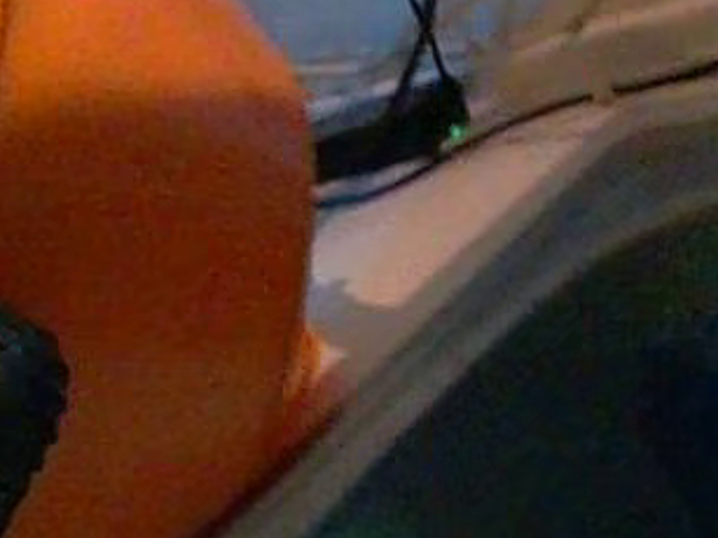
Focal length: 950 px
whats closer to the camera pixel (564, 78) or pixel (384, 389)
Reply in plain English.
Checking pixel (564, 78) against pixel (384, 389), the one with less depth is pixel (384, 389).
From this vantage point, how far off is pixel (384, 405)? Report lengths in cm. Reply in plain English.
As far as I can tell, pixel (384, 405) is 35.9 centimetres from the camera.
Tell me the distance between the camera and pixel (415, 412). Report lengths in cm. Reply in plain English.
Pixel (415, 412) is at a depth of 35.4 centimetres.
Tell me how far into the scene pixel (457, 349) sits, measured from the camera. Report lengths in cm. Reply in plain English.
Along the camera's viewing axis, pixel (457, 349) is 37.4 centimetres out.
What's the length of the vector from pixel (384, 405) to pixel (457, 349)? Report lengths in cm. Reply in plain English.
Pixel (457, 349) lies at a distance from pixel (384, 405) of about 3.9 centimetres.
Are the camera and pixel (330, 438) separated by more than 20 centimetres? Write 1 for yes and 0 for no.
1
